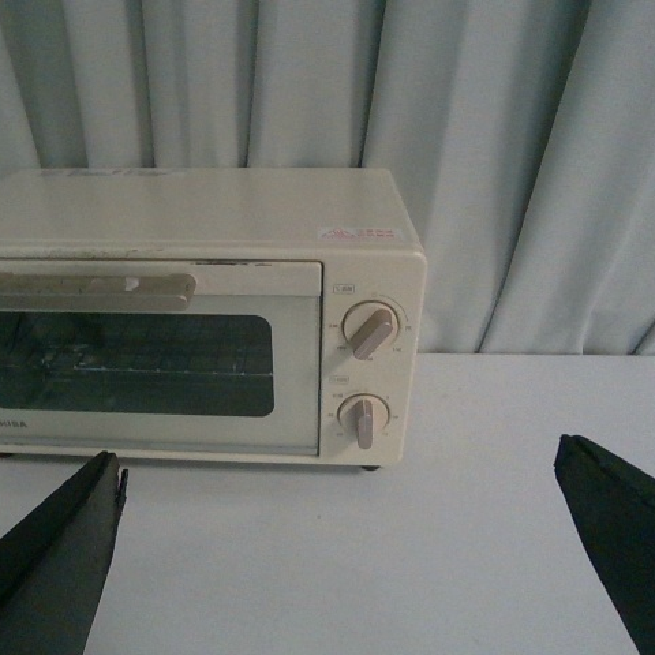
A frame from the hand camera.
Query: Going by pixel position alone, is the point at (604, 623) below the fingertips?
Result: Yes.
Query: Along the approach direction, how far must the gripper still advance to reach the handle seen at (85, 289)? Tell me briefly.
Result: Something like 22.2 centimetres.
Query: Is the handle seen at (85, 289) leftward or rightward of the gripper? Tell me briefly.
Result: Left, no doubt.
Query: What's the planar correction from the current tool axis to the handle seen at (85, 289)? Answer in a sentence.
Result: Move 12.2 centimetres left and 7.2 centimetres down.
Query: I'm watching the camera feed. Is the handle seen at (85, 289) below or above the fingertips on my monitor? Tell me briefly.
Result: The handle seen at (85, 289) appears above the fingertips in the image.
